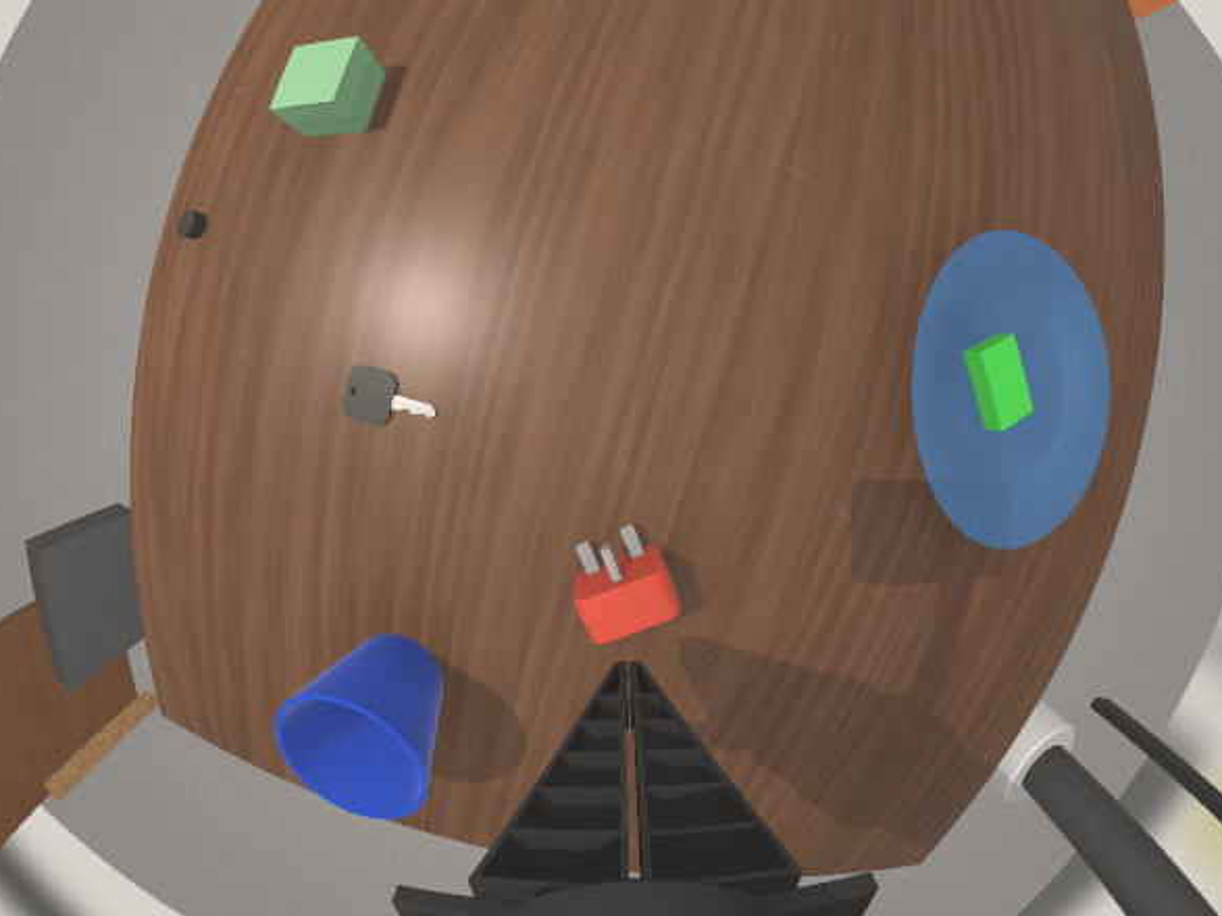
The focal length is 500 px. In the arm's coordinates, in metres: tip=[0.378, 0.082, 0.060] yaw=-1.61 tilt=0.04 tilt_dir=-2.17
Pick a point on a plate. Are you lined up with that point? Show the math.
Plate: at (1062, 379)
Where the gripper would land: (620, 602)
Offset right in the picture ~ 0.283 m
Offset up in the picture ~ 0.125 m
Picture right, in the arm's axes = (cos(yaw), sin(yaw)) = (cos(-1.61), sin(-1.61)) = (-0.039, -0.999)
Picture up, in the arm's axes = (-sin(yaw), cos(yaw)) = (0.999, -0.039)
Move = offset right * picture right + offset up * picture up = 0.283 * (-0.039, -0.999) + 0.125 * (0.999, -0.039) = (0.114, -0.288) m
New position = tip + move = (0.378, 0.082) + (0.114, -0.288) = (0.492, -0.206) m
Length of the move = sqrt(0.114**2 + (-0.288)**2) = 0.310 m
Lined up (within 0.02 m)? 0.310 >= 0.02, so no
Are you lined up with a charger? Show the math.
Charger: at (623, 590)
Where the gripper would land: (620, 602)
Offset right in the picture ~ 0.000 m
Offset up in the picture ~ 0.024 m
Picture right, in the arm's axes = (cos(yaw), sin(yaw)) = (cos(-1.61), sin(-1.61)) = (-0.039, -0.999)
Picture up, in the arm's axes = (-sin(yaw), cos(yaw)) = (0.999, -0.039)
Move = offset right * picture right + offset up * picture up = 0.000 * (-0.039, -0.999) + 0.024 * (0.999, -0.039) = (0.024, -0.001) m
New position = tip + move = (0.378, 0.082) + (0.024, -0.001) = (0.402, 0.081) m
Length of the move = sqrt(0.024**2 + (-0.001)**2) = 0.024 m
Lined up (within 0.02 m)? 0.024 >= 0.02, so no
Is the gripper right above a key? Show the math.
Key: at (377, 396)
Where the gripper would land: (620, 602)
Offset right in the picture ~ -0.113 m
Offset up in the picture ~ 0.108 m
Picture right, in the arm's axes = (cos(yaw), sin(yaw)) = (cos(-1.61), sin(-1.61)) = (-0.039, -0.999)
Picture up, in the arm's axes = (-sin(yaw), cos(yaw)) = (0.999, -0.039)
Move = offset right * picture right + offset up * picture up = -0.113 * (-0.039, -0.999) + 0.108 * (0.999, -0.039) = (0.112, 0.109) m
New position = tip + move = (0.378, 0.082) + (0.112, 0.109) = (0.490, 0.191) m
Length of the move = sqrt(0.112**2 + 0.109**2) = 0.156 m
Lined up (within 0.02 m)? 0.156 >= 0.02, so no
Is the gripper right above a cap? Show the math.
Cap: at (192, 223)
Where the gripper would land: (620, 602)
Offset right in the picture ~ -0.233 m
Offset up in the picture ~ 0.220 m
Picture right, in the arm's axes = (cos(yaw), sin(yaw)) = (cos(-1.61), sin(-1.61)) = (-0.039, -0.999)
Picture up, in the arm's axes = (-sin(yaw), cos(yaw)) = (0.999, -0.039)
Move = offset right * picture right + offset up * picture up = -0.233 * (-0.039, -0.999) + 0.220 * (0.999, -0.039) = (0.229, 0.224) m
New position = tip + move = (0.378, 0.082) + (0.229, 0.224) = (0.607, 0.306) m
Length of the move = sqrt(0.229**2 + 0.224**2) = 0.320 m
Lined up (within 0.02 m)? 0.320 >= 0.02, so no
